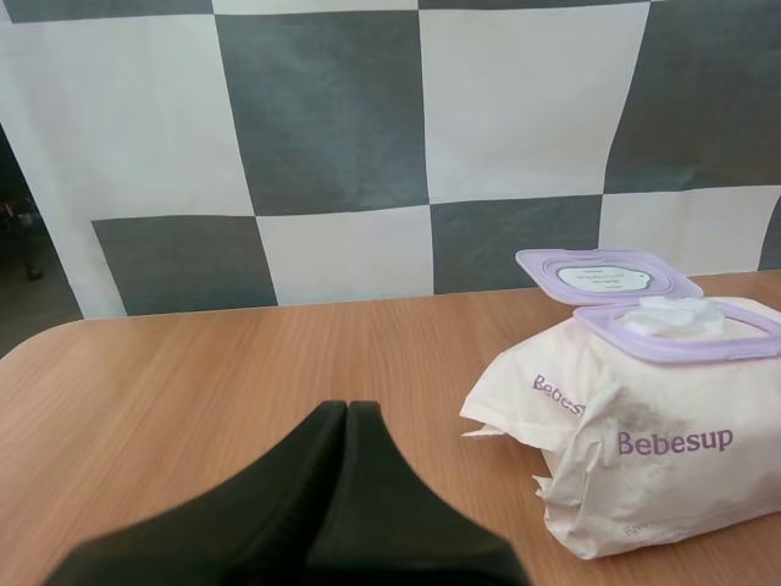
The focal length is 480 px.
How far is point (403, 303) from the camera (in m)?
0.463
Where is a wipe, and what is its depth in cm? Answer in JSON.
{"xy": [663, 454], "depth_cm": 21.5}
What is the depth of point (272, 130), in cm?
38.8
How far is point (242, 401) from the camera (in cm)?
35.6
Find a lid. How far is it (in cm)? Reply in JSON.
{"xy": [579, 277], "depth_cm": 30.5}
